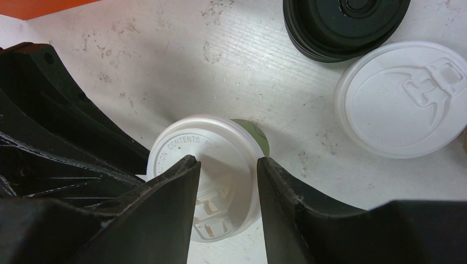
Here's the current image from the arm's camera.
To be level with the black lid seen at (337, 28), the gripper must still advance 7.9 centimeters.
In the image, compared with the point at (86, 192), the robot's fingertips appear higher.
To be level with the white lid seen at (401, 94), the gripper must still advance 5.0 centimeters.
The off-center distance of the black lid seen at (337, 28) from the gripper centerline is 7.7 centimeters right.
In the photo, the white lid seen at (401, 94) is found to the right of the gripper.
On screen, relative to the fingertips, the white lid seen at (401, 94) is higher.
